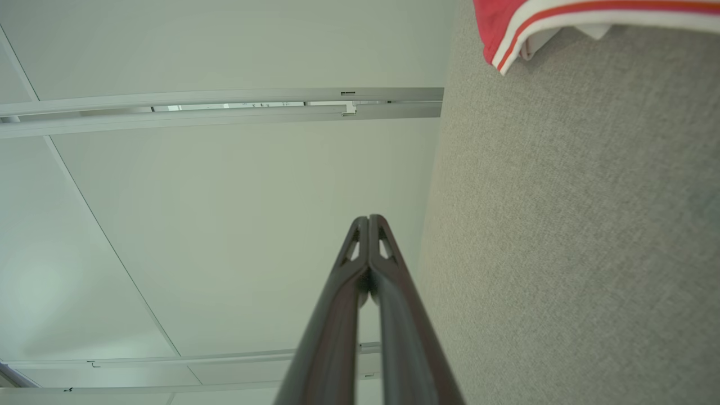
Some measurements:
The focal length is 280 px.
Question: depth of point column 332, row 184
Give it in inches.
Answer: 28.3 in

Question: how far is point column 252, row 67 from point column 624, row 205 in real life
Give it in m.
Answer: 0.645 m

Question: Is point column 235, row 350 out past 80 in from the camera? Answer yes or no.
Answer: no

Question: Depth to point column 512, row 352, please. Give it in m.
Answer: 0.218 m

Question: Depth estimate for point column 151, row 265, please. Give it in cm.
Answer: 80.6 cm

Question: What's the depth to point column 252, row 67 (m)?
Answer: 0.584 m

